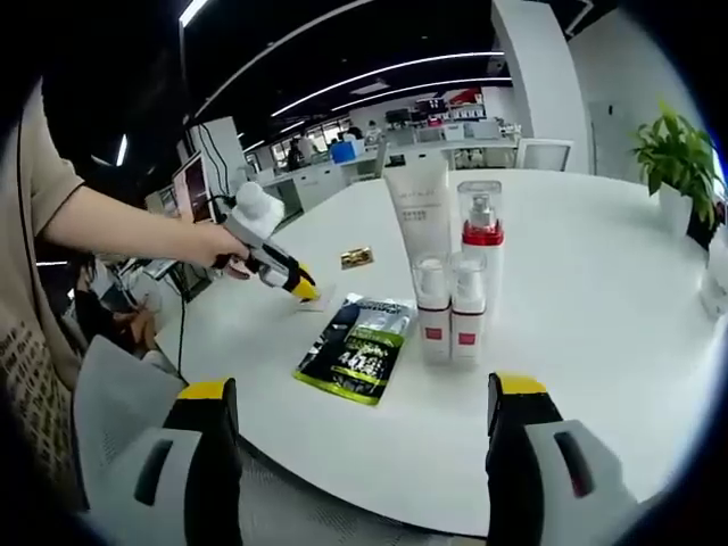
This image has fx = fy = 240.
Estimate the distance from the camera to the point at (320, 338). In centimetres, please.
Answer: 31.4cm.
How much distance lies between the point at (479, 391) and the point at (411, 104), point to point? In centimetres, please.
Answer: 560.7cm.
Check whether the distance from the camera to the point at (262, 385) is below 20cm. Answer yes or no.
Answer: No.
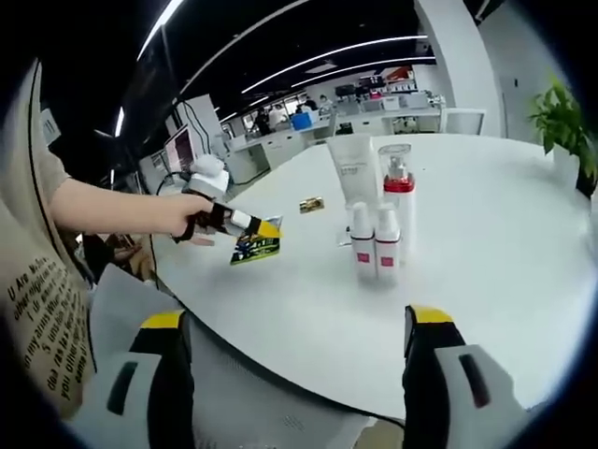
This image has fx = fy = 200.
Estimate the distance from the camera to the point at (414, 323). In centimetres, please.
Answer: 7.5cm.
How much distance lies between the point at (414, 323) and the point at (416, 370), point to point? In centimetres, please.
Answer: 2.6cm.
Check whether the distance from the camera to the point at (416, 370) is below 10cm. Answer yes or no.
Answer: Yes.
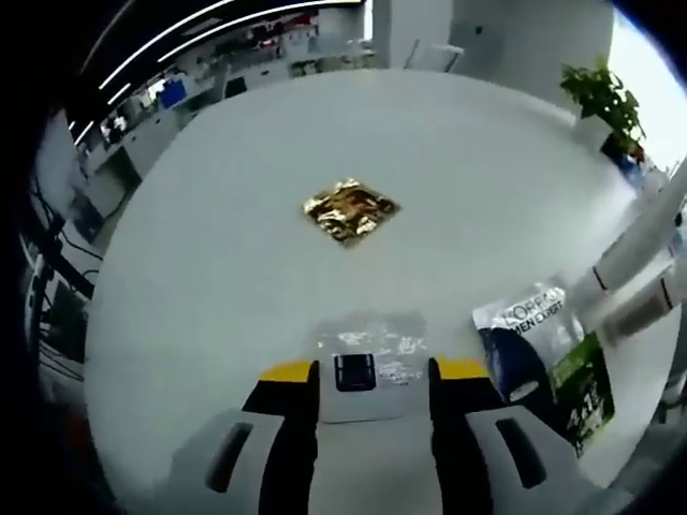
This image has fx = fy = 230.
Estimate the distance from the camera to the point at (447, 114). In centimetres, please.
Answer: 33.9cm.
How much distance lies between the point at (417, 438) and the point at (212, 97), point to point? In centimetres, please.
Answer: 229.9cm.
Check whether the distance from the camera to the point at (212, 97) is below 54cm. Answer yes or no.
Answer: No.
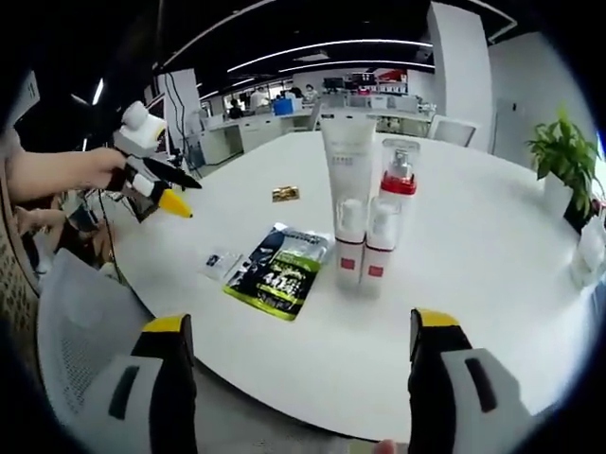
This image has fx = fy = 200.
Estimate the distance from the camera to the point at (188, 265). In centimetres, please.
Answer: 31.3cm.
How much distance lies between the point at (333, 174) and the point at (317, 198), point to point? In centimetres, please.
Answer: 22.1cm.
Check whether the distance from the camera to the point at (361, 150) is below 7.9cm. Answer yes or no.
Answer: No.
